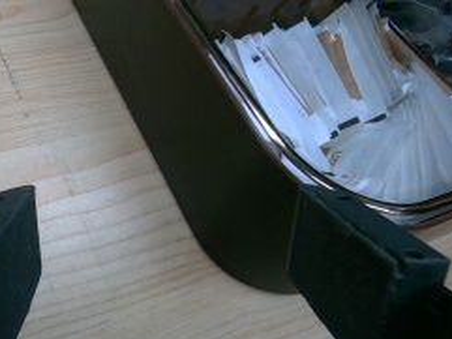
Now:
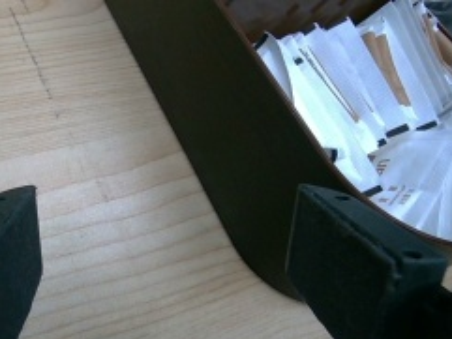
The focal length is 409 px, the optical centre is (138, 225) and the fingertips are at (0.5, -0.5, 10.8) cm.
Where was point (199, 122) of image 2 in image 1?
[161, 119]
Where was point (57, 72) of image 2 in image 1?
[27, 74]
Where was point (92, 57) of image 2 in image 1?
[62, 60]
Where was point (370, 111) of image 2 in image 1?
[324, 105]
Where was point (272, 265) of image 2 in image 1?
[232, 255]
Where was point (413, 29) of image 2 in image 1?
[366, 28]
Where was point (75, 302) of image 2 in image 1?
[39, 291]
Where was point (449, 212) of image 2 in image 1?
[392, 196]
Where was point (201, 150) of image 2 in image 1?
[166, 147]
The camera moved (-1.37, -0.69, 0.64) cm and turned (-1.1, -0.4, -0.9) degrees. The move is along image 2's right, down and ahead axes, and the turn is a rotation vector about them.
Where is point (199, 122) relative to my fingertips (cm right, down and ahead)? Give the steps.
In image 1: (161, 119)
Lens distortion: small
With the camera's turn undone = (161, 119) rotated by (1.1, 0.4, 0.9) degrees = (166, 111)
Disparity in x = 166 - 199 = -33 px
Pixels from centre = 166 - 138 = 28 px
Depth = (focal length * move right - pixels from centre * move ahead) / disparity = (409 * (-1.37) - 28 * 0.64) / (-33) = (-560.33 - 17.92) / (-33) = -578.25 / (-33) = 17.5 cm
Right of the camera = (x - centre x) * depth / focal length = (199 - 138) * 17.5 / 409 = 2.6 cm
Down from the camera = (y - centre y) * depth / focal length = (122 - 225) * 17.5 / 409 = -4.4 cm
Offset = (right, down, depth) - fingertips = (2.6, -4.4, 17.5) - (0.5, -0.5, 10.8) = (2.1, -3.9, 6.7) cm
Would closing now pinch that exact spot? no
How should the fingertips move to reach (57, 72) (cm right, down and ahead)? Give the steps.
In image 1: (27, 74)
Lens distortion: small
With the camera's turn undone = (27, 74) rotated by (1.1, 0.4, 0.9) degrees = (32, 64)
Disparity in x = 32 - 57 = -25 px
Pixels from centre = 32 - 138 = -106 px
Depth = (focal length * move right - pixels from centre * move ahead) / disparity = (409 * (-1.37) - (-106) * 0.64) / (-25) = (-560.33 - (-67.84)) / (-25) = -492.49 / (-25) = 19.7 cm
Right of the camera = (x - centre x) * depth / focal length = (57 - 138) * 19.7 / 409 = -3.9 cm
Down from the camera = (y - centre y) * depth / focal length = (72 - 225) * 19.7 / 409 = -7.4 cm
Offset = (right, down, depth) - fingertips = (-3.9, -7.4, 19.7) - (0.5, -0.5, 10.8) = (-4.4, -6.9, 8.9) cm
Would closing now pinch that exact spot? no
